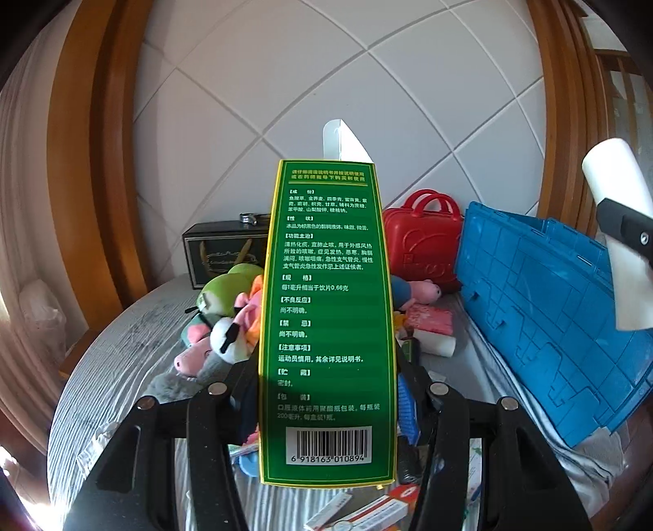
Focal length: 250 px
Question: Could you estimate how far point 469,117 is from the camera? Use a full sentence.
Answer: Point 469,117 is at a depth of 0.601 metres.

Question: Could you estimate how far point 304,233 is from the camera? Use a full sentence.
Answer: Point 304,233 is at a depth of 0.107 metres.

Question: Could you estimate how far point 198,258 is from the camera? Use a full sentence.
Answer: Point 198,258 is at a depth of 0.645 metres.

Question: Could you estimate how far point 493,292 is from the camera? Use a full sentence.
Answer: Point 493,292 is at a depth of 0.448 metres.

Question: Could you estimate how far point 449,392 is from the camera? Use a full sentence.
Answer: Point 449,392 is at a depth of 0.071 metres.

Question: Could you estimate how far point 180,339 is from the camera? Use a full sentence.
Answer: Point 180,339 is at a depth of 0.496 metres.

